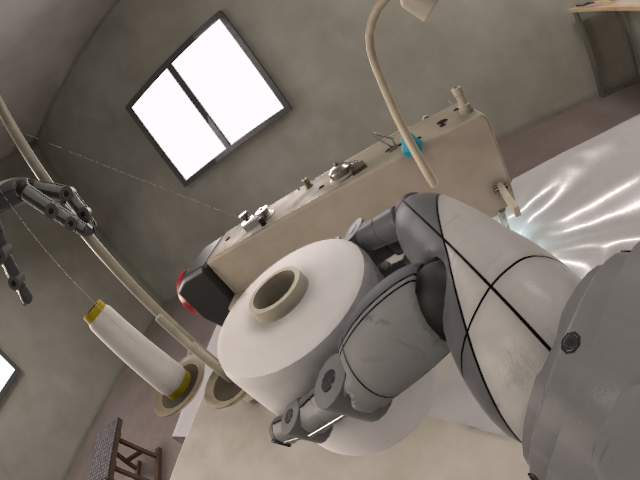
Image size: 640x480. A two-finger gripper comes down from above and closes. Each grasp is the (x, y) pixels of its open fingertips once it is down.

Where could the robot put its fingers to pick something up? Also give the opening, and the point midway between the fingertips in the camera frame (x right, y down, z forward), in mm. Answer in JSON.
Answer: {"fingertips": [[241, 331], [319, 261]], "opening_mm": 56, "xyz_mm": [-21, 30, 164]}

